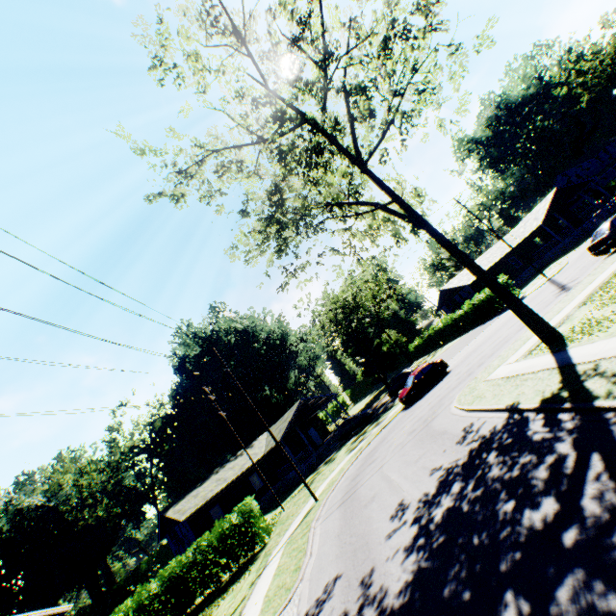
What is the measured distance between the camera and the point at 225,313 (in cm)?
5906

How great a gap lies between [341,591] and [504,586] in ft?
16.6

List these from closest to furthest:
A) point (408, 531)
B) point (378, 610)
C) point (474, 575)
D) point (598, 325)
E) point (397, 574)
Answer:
point (474, 575) → point (378, 610) → point (397, 574) → point (408, 531) → point (598, 325)

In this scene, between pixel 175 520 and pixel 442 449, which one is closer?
pixel 442 449

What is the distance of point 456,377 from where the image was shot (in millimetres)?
20781

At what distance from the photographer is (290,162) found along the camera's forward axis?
16.0 meters

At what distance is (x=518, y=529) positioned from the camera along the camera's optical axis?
5.73 m

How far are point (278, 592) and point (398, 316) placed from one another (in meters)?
71.1

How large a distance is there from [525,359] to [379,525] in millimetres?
9311

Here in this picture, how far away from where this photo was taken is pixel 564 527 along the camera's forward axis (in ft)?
16.6

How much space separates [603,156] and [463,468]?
267ft

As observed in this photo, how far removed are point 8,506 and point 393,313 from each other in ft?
262

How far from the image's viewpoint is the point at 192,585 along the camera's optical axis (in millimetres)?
18000

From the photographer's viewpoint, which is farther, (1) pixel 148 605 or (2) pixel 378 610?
(1) pixel 148 605

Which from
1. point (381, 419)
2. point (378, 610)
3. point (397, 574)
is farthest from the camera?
point (381, 419)

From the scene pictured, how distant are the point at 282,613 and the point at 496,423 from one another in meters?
9.03

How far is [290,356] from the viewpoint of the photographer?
218ft

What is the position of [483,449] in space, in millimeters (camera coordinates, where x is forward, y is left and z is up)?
(9367, -5342, -4318)

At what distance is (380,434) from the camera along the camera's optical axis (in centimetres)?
2278

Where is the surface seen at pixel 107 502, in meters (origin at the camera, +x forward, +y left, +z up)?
(40.59, 26.45, -25.69)

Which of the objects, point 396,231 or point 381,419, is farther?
point 381,419

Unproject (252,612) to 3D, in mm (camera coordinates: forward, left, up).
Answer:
(11047, 1985, -10926)

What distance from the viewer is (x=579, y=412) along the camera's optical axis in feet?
24.7
